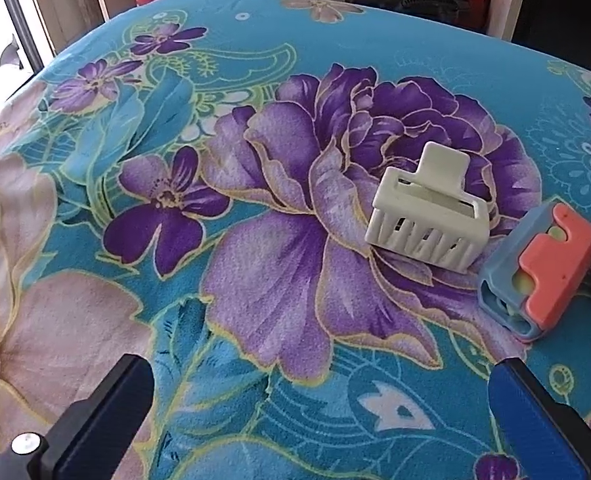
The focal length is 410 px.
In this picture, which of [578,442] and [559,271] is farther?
[559,271]

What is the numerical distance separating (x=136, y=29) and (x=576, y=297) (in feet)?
1.330

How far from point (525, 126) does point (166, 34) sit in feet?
0.983

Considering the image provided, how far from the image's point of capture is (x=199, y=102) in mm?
247

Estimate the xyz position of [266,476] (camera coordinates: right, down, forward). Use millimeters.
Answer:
(-11, 85, 127)

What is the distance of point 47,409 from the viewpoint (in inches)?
5.45

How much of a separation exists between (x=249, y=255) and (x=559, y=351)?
0.484 feet

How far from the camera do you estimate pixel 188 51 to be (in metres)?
0.291

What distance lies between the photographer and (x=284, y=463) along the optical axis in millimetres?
130

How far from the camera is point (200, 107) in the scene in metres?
0.244

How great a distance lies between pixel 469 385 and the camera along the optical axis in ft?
0.467

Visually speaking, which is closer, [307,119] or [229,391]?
[229,391]

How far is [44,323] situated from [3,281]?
0.042m

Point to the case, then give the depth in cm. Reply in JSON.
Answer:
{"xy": [541, 270], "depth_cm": 15.0}

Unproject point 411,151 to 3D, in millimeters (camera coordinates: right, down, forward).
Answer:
(65, -50, 217)

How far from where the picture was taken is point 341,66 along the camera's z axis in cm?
26.7

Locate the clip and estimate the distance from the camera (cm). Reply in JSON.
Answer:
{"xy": [426, 211], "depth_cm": 15.6}

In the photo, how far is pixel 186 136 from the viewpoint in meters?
0.226

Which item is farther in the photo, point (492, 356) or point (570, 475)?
point (492, 356)
